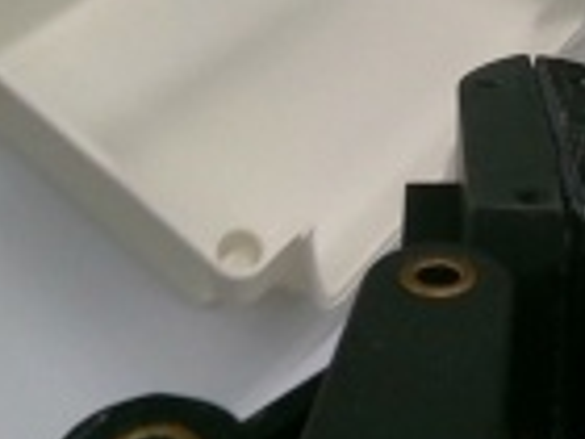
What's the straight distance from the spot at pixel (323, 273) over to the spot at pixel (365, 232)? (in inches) Roughly 1.2 in.
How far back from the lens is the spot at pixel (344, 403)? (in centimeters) About 6.3 cm from the camera.
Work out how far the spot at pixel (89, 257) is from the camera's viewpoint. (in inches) About 16.0 in from the camera.
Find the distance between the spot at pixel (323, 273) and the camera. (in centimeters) Approximately 40.3 cm.
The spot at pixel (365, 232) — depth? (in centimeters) I'd say 41.7 cm.
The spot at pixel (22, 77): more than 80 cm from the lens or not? no
